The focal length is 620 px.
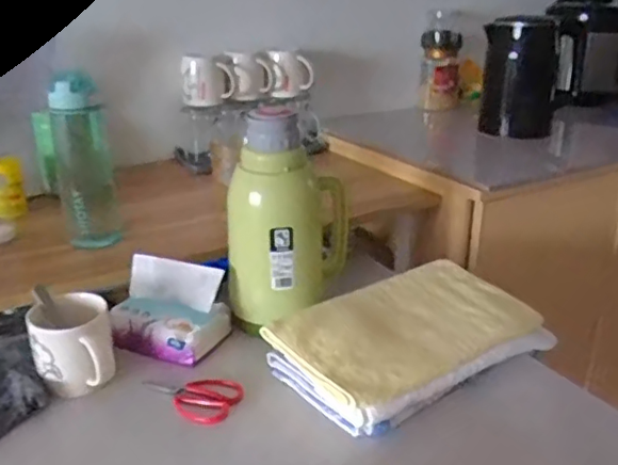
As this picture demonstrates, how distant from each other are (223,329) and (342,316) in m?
0.161

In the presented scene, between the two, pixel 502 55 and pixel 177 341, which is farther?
pixel 502 55

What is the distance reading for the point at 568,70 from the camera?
1291 mm

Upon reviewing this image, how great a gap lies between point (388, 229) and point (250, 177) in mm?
492

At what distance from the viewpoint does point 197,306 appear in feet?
2.607

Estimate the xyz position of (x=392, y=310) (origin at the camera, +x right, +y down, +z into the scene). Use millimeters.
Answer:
(104, 98, 772)

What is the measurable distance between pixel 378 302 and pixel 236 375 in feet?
0.656

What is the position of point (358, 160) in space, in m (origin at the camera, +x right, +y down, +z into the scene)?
(0.099, -0.143, 1.236)

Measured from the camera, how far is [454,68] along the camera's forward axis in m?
1.433

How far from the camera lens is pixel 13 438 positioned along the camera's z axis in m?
0.643

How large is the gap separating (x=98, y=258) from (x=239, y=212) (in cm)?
26.2

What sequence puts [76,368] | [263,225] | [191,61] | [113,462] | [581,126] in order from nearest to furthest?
[113,462], [76,368], [263,225], [191,61], [581,126]

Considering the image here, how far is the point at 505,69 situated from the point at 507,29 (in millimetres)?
80

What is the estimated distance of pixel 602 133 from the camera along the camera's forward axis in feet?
4.936

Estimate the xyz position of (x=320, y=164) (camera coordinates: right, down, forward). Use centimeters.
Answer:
(2.4, -14.4, 132.2)

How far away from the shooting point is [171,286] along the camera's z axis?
800 mm

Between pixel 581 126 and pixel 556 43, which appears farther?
pixel 581 126

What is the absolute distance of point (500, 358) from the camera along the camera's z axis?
725 mm

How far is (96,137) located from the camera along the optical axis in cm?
81.1

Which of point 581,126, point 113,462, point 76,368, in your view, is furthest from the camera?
point 581,126

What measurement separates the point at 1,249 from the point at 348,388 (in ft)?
2.026

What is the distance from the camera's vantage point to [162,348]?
756 mm

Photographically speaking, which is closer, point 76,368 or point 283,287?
point 76,368
